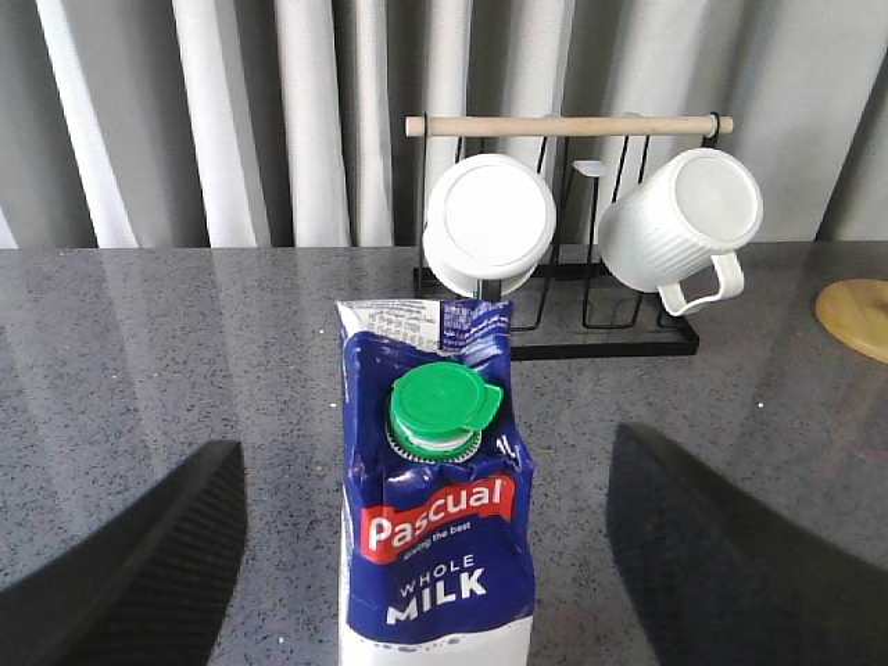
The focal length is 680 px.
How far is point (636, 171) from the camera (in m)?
0.60
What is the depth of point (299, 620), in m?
0.35
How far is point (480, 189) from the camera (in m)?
0.45
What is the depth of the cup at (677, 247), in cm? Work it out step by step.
Physical size ≈ 11.4 cm
Opposite edges: (628, 285), (757, 187)
Size in the image = √((757 - 628)² + (285 - 187)²) = 162 px
Depth = focal length · physical size / size in the image = 680 · 11.4 / 162 = 47.9 cm
